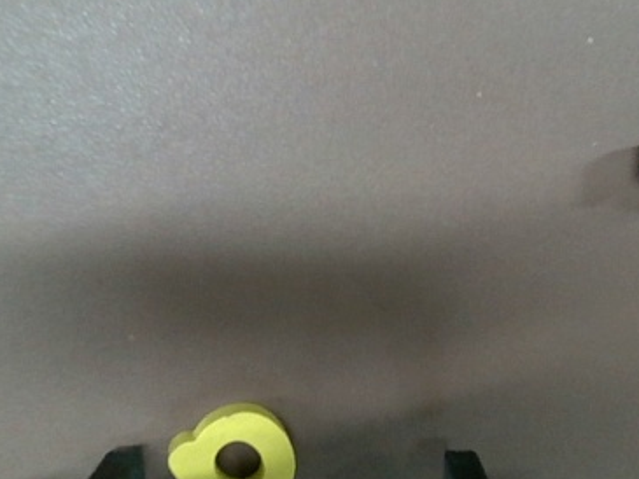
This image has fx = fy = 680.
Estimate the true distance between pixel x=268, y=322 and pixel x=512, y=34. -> About 0.09 m.
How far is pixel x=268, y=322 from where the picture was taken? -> About 0.16 m.
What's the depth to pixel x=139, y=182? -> About 0.15 m.
